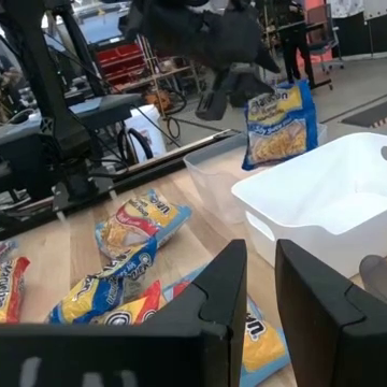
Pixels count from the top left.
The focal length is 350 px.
**Question:** Distance from the end of the fingers to the blue-and-yellow Maruchan packet at (278, 123), please.
**Answer:** roughly 44.9 cm

